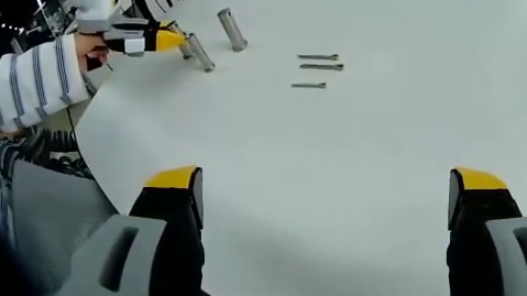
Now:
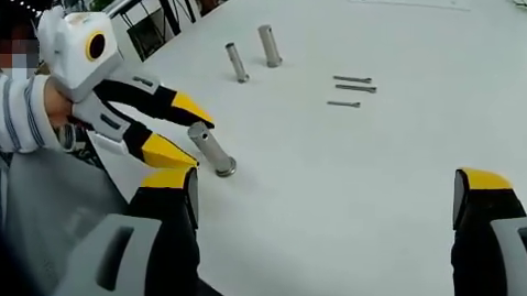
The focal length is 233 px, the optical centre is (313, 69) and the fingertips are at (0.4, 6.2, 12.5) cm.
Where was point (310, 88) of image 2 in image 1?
[276, 71]
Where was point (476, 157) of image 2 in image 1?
[458, 137]
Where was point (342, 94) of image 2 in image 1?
[307, 74]
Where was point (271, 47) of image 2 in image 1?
[233, 31]
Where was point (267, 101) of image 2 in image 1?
[232, 90]
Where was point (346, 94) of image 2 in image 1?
[311, 74]
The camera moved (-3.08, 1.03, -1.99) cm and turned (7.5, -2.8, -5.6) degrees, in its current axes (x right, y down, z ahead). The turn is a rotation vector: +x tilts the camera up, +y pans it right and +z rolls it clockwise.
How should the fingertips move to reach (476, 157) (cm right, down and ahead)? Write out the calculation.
Same point in image 1: (458, 137)
Lens distortion: too large to triangulate
Depth ≈ 17.3 cm
Right of the camera ≈ 15.9 cm
Down from the camera ≈ 8.6 cm
Offset = (right, down, depth) − fingertips = (15.9, 8.6, 17.3) − (0.4, 6.2, 12.5) = (15.5, 2.4, 4.8) cm
Between the fingers? no
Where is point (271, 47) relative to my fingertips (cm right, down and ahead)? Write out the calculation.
Same point in image 1: (233, 31)
Lens distortion: too large to triangulate
Depth ≈ 34.5 cm
Right of the camera = (x − centre x) × depth ÷ focal length = (271 − 313) × 34.5 ÷ 233 = -6.2 cm
Down from the camera = (y − centre y) × depth ÷ focal length = (47 − 69) × 34.5 ÷ 233 = -3.3 cm
Offset = (right, down, depth) − fingertips = (-6.2, -3.3, 34.5) − (0.4, 6.2, 12.5) = (-6.6, -9.5, 22.0) cm
Between the fingers? no
